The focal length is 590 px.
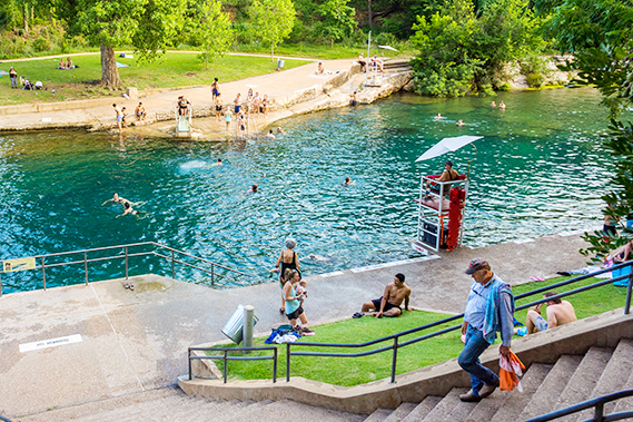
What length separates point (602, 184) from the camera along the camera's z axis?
26071 millimetres

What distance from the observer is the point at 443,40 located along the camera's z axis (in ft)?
162

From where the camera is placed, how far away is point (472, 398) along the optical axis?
7.55 metres

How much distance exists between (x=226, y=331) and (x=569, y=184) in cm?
2006

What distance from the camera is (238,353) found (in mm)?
10333

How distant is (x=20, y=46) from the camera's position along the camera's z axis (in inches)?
1850

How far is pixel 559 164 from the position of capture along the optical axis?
29219mm

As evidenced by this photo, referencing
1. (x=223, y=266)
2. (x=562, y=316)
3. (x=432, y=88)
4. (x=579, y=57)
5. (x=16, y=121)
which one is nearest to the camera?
(x=579, y=57)

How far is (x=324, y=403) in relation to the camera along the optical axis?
29.2ft

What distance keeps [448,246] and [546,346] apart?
9573 mm

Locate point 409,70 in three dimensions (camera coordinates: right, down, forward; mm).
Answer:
(7665, -12043, 51315)

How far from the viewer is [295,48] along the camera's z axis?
62.6 meters

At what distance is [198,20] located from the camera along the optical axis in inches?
1706

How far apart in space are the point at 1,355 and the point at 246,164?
1802 centimetres

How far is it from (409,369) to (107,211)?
14.7 meters

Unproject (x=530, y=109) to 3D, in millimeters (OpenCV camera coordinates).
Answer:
(14082, -7041, 42646)

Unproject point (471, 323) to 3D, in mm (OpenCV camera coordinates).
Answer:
(1756, 1295, 7563)

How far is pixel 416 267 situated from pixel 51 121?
23.8 meters

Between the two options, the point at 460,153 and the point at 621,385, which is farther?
the point at 460,153

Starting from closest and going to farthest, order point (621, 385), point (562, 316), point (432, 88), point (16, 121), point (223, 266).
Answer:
point (621, 385) → point (562, 316) → point (223, 266) → point (16, 121) → point (432, 88)

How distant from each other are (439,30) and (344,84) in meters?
8.98

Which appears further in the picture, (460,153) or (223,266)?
(460,153)

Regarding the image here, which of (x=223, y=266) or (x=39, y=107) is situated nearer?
(x=223, y=266)
